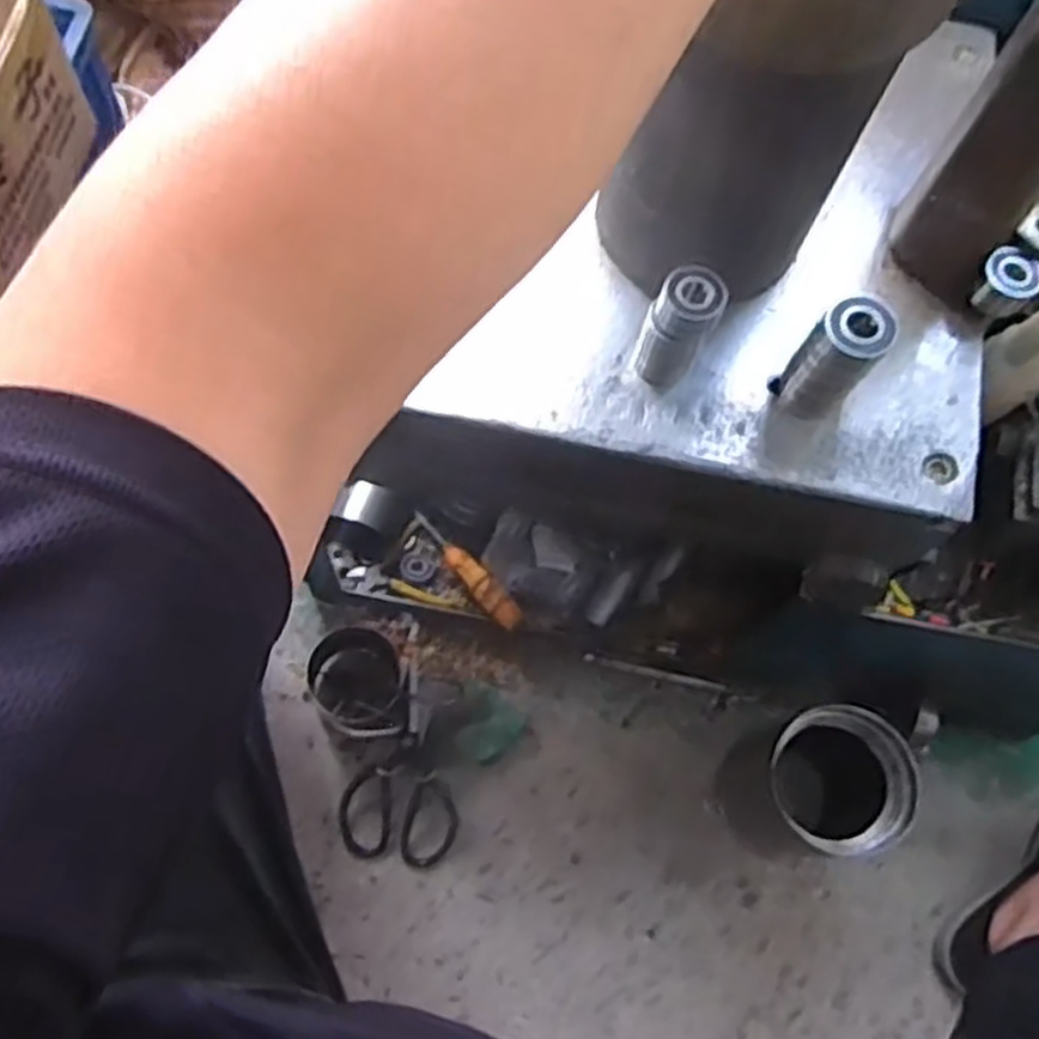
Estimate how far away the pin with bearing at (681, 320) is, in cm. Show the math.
Edge pixels: (710, 270), (643, 381)
True span ≈ 7.4 cm
Span in pixels = √((710 − 643)² + (381 − 270)²) = 130 px
Focal length ≈ 940 px
Depth = focal length × true span ÷ span in pixels = 940 × 7.4 ÷ 130 = 53.5 cm
